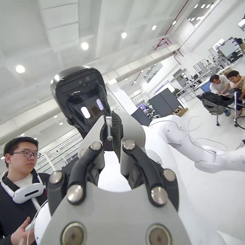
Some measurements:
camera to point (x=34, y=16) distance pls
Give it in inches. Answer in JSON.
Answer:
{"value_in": 93.7}
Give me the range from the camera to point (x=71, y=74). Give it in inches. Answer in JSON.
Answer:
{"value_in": 10.7}
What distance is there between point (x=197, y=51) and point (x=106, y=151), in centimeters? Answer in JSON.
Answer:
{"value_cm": 779.3}
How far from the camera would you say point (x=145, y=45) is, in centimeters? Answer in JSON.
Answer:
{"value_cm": 571.9}
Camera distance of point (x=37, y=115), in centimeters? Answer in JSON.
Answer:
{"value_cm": 414.1}
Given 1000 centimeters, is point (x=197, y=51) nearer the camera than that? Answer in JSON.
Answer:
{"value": true}
